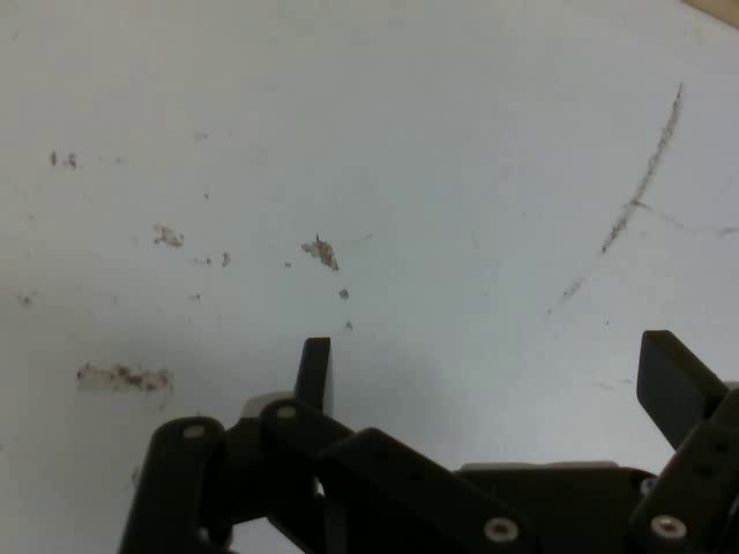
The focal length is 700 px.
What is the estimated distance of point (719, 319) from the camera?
1.050 feet

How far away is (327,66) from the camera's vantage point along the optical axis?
32.0 cm

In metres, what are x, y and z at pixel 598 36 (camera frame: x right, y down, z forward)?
(0.109, -0.115, 0.336)

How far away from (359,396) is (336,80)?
0.143 m

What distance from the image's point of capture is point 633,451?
309 mm

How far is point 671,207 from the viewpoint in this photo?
32.7 centimetres

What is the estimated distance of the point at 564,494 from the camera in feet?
0.365

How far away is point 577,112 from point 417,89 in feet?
0.251

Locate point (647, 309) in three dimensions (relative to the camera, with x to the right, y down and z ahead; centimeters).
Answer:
(12.5, 1.5, 31.8)

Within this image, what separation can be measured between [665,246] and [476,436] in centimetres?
12.4

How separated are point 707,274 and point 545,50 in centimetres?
12.8

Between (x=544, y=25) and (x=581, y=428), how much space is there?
0.618 ft

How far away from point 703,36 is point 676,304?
0.132 m

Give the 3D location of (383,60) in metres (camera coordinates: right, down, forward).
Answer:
(0.006, -0.100, 0.323)

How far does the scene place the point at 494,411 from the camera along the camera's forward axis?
1.010 feet

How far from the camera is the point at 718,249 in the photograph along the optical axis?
325mm

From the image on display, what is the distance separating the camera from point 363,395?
30.4 cm

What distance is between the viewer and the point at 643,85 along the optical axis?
0.334m
